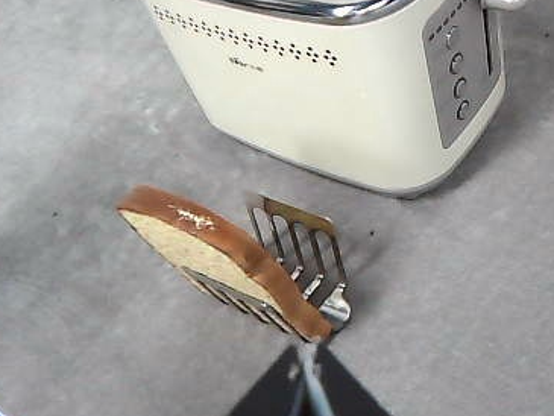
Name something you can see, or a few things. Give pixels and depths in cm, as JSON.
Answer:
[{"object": "bread", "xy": [211, 246], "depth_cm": 36.5}, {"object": "toaster", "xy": [325, 82], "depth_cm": 43.6}, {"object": "rack", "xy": [301, 255], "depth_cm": 50.5}]

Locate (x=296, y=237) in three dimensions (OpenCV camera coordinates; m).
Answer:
(0.015, 0.023, 0.525)

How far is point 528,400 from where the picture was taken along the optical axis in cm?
39.4

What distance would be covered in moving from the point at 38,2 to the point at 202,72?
1.537ft

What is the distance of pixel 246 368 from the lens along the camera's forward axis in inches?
18.46

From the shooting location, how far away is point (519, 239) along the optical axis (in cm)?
46.2

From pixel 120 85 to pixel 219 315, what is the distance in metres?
0.33

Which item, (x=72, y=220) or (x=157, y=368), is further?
(x=72, y=220)

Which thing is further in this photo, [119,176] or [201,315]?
[119,176]

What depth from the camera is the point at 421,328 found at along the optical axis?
1.460ft

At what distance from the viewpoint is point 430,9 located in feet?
1.29

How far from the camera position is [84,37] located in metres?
0.81

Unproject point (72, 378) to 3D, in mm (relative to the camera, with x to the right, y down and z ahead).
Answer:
(-152, 127, 512)

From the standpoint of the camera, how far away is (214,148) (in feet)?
2.04

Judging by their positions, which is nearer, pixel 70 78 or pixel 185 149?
pixel 185 149

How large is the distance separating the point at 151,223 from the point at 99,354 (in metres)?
0.17

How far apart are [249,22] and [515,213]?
8.83 inches

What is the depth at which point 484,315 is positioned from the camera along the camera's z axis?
43.6cm
